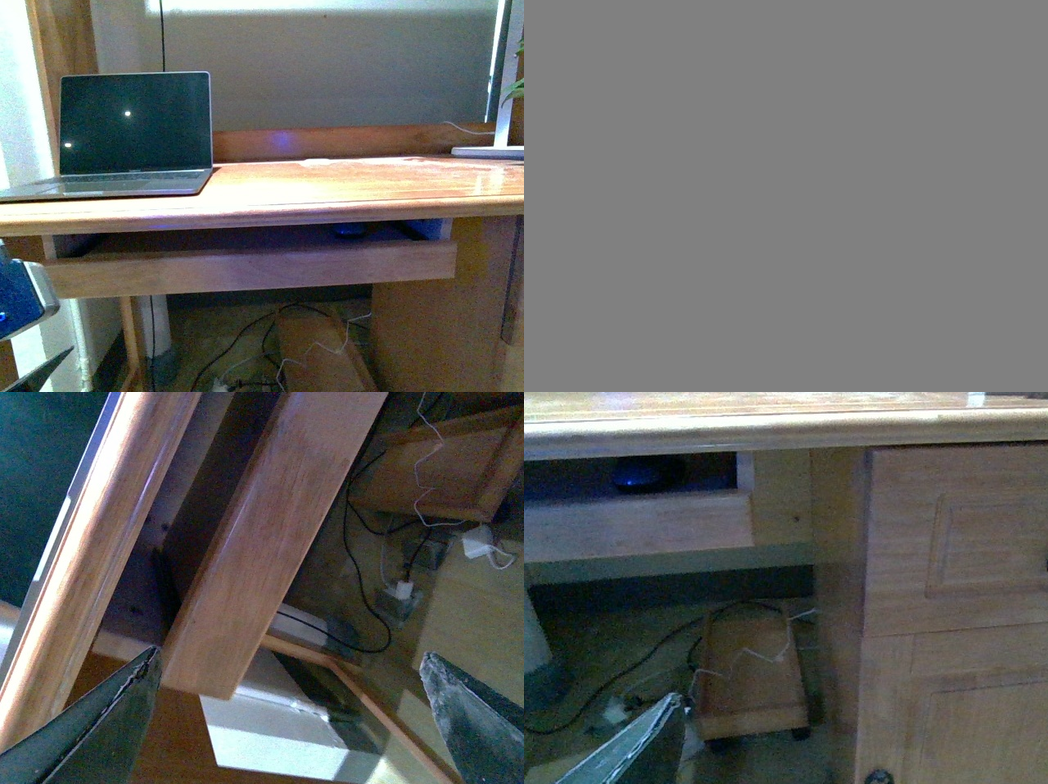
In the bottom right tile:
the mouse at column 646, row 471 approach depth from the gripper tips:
30.7 cm
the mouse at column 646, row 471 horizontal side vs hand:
left
